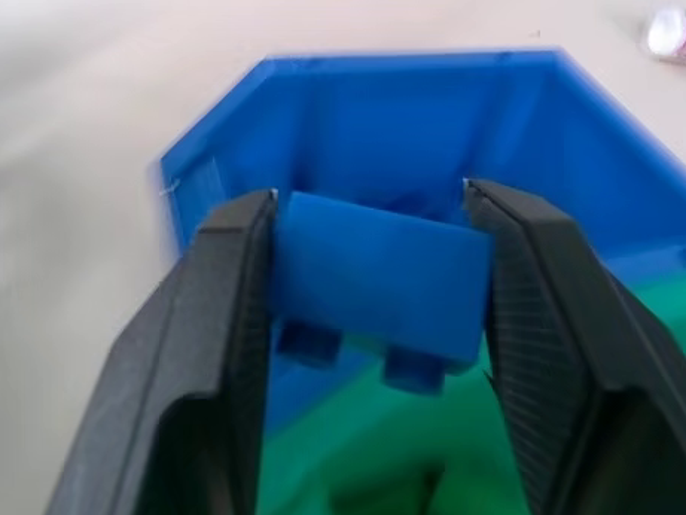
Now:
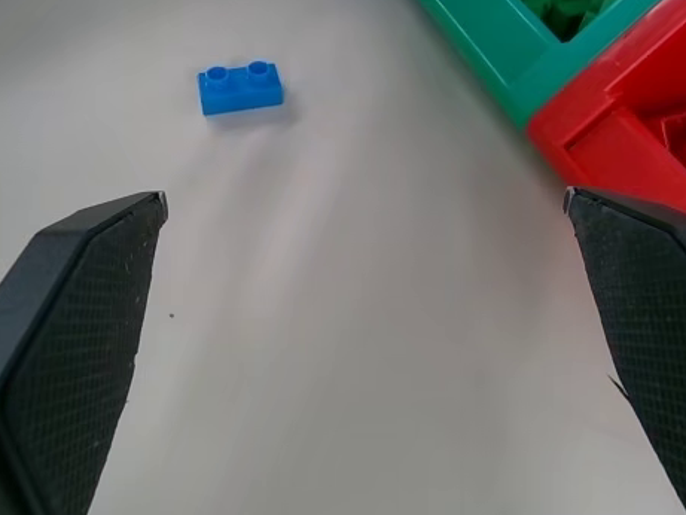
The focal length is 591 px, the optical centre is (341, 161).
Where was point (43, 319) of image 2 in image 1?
on the gripper
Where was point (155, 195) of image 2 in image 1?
on the gripper
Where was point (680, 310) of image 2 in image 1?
on the gripper
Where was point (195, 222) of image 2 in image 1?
out of view
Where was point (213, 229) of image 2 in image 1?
out of view
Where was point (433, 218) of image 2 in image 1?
out of view
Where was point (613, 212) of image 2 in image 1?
on the gripper
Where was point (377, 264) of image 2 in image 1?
out of view
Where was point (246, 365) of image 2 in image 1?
out of view
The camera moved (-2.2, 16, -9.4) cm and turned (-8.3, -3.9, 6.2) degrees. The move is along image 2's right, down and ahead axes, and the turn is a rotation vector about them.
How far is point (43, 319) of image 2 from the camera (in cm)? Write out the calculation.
Same point in image 1: it moves with the camera, so can't triangulate
Depth: about 6.2 cm
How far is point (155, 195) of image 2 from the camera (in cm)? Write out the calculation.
Same point in image 1: it moves with the camera, so can't triangulate
Depth: about 9.8 cm
